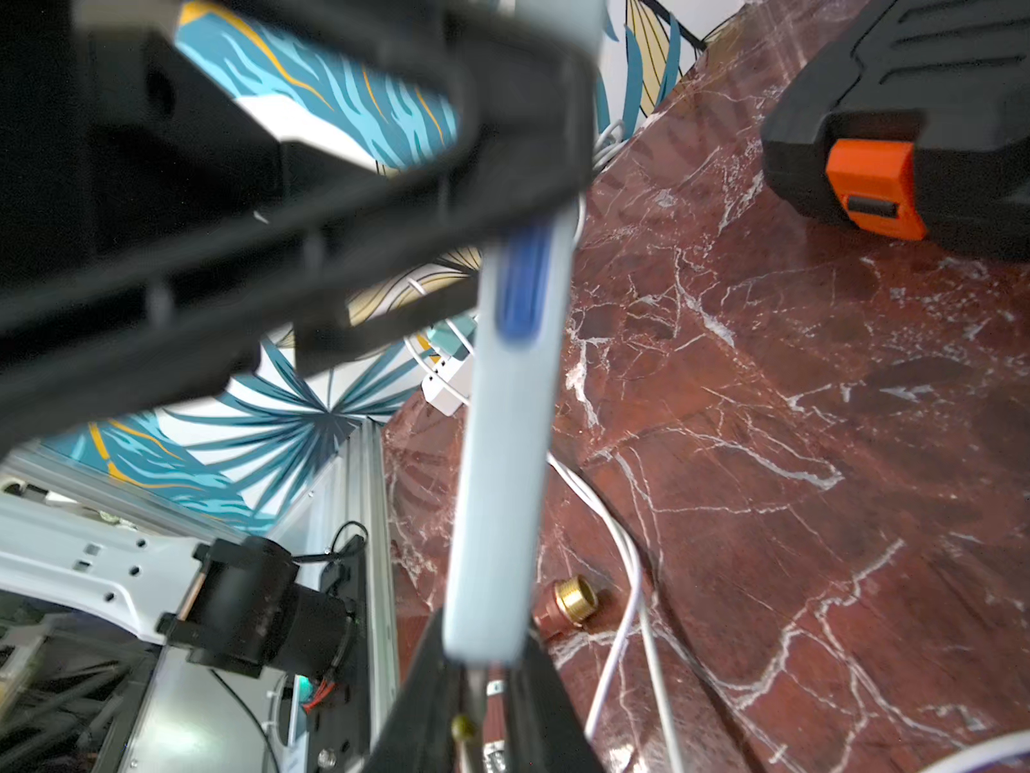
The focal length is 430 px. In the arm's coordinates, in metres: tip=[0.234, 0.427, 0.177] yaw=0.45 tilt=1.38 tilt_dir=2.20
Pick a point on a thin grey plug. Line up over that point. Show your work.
Thin grey plug: at (475, 689)
Spot straight below the gripper: (756, 759)
Offset right in the image ≈ 0.011 m, ignoring height (the point only appears left of the landing spot because of the viewpoint)
Offset up in the image ≈ -0.016 m, ignoring height (the point only appears above the landing spot because of the viewpoint)
Image right, in the arm's axes = (cos(yaw), sin(yaw)) = (cos(0.45), sin(0.45)) = (0.900, 0.435)
Image up, in the arm's axes = (-sin(yaw), cos(yaw)) = (-0.435, 0.900)
Move = offset right * image right + offset up * image up = 0.011 * (0.900, 0.435) + (-0.016) * (-0.435, 0.900) = (0.017, -0.010) m
Target = tip + move = (0.234, 0.427) + (0.017, -0.010) = (0.251, 0.417) m
Distance to move = sqrt(0.017^2 + (-0.010)^2) = 0.01972 m
Lined up to begin with (within 0.02 m)? 0.01972 < 0.02, so yes
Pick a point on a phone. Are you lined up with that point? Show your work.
Phone: at (506, 435)
Spot straight below the gripper: (756, 759)
Offset right in the image ≈ 0.044 m, ignoring height (the point only appears left of the landing spot because of the viewpoint)
Offset up in the image ≈ -0.003 m
Image right, in the arm's axes = (cos(yaw), sin(yaw)) = (cos(0.45), sin(0.45)) = (0.900, 0.435)
Image up, in the arm's axes = (-sin(yaw), cos(yaw)) = (-0.435, 0.900)
Move = offset right * image right + offset up * image up = 0.044 * (0.900, 0.435) + (-0.003) * (-0.435, 0.900) = (0.041, 0.016) m
Target = tip + move = (0.234, 0.427) + (0.041, 0.016) = (0.275, 0.443) m
Distance to move = sqrt(0.041^2 + 0.016^2) = 0.044 m
Lined up (within 0.02 m)? 0.044 >= 0.02, so no
